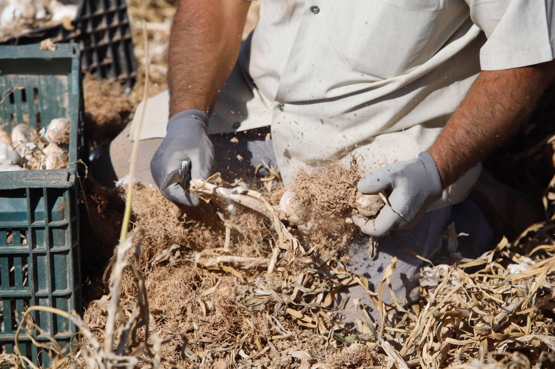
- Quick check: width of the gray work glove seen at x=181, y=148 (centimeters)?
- 8.8 cm
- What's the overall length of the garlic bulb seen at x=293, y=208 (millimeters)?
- 56 mm
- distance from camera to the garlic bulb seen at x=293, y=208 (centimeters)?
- 105.8 cm
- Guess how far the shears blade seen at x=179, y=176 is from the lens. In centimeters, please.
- 108.7 cm
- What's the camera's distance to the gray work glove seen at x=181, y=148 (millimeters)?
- 1130 mm
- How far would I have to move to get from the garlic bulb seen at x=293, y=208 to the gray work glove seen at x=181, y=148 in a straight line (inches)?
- 8.5 in
